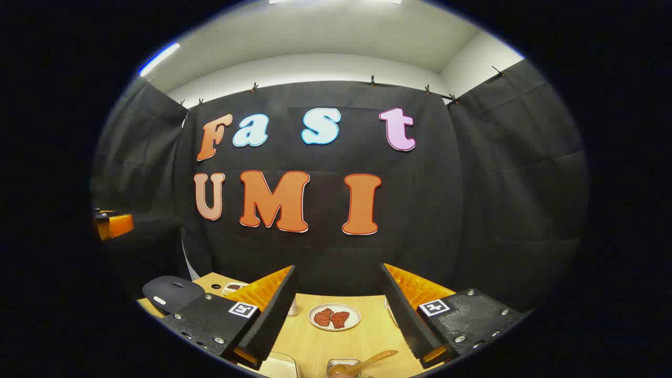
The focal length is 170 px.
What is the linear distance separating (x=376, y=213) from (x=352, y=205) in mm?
117

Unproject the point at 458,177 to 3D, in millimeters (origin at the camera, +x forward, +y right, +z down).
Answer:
(748, 659, -92)

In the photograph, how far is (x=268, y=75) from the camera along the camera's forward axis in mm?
932

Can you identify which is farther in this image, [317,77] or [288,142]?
[317,77]

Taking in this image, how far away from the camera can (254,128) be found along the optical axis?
0.787 m

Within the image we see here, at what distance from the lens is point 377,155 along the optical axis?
76.0 cm

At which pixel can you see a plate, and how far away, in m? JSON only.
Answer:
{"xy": [334, 317], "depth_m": 0.481}

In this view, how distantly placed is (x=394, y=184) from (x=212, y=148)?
106.5 cm

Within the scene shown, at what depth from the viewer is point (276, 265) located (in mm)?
750

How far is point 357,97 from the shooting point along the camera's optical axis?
30.99 inches

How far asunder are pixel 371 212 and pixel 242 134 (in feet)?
2.718

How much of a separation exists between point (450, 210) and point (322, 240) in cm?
66.8

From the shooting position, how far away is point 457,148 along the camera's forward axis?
2.538 feet

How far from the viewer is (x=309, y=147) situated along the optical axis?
2.525 ft

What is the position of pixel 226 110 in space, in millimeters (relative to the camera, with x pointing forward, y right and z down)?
(810, -735, -617)

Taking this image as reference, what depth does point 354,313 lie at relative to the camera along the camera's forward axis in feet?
1.672

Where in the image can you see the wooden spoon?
[367, 362]

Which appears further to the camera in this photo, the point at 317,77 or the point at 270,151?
the point at 317,77

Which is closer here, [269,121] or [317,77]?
[269,121]
